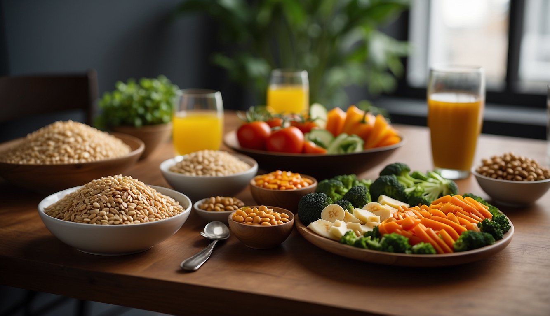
How wide is the glass of orange juice near (454,117) where the fingers would close on it? No need to be exact. -> 3 inches.
Need to know how long the cut vegetable platter near (403,257) is before moving on. No need to be exact. -> 9 inches.
How long is the grain pile near (113,203) from one end to the other? No need to be exact. -> 6 inches.
Let me know the length of the glass of orange juice near (454,117). No need to be exact. -> 7 inches.
Estimate, in the real 3D scene, the distance from the grain pile near (113,203) to the white ceramic bowl near (113,233). No need to be exact. -> 2 inches.
The glass of orange juice near (454,117) vs the white ceramic bowl near (113,233), which is nearer the lens? -> The white ceramic bowl.
